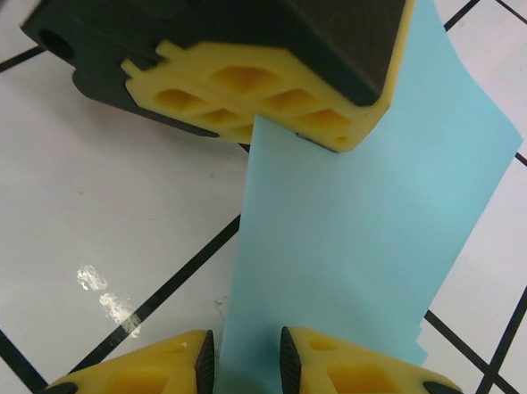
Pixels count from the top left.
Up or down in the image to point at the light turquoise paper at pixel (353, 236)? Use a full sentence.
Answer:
Seen from the hand camera, aiming at the light turquoise paper calls for a shift up.
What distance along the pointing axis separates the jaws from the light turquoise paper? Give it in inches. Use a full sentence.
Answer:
The remaining forward travel before the fingers are even with the light turquoise paper is 1.4 inches.
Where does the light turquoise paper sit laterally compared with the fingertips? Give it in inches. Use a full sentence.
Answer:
The left/right gap between the gripper fingers and the light turquoise paper measures 1.4 inches right.
